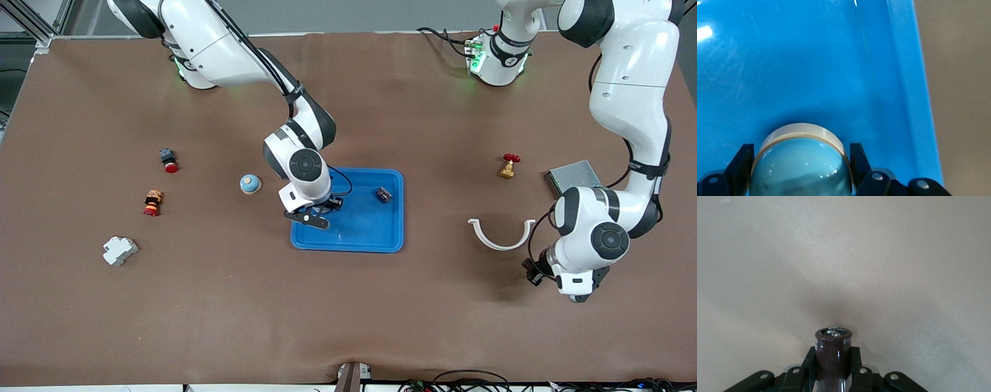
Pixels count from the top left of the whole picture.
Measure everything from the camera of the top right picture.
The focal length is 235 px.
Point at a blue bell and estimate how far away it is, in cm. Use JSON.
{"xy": [802, 178], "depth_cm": 11.8}
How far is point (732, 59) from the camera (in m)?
0.16
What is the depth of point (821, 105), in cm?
16.7
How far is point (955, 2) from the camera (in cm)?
16.0
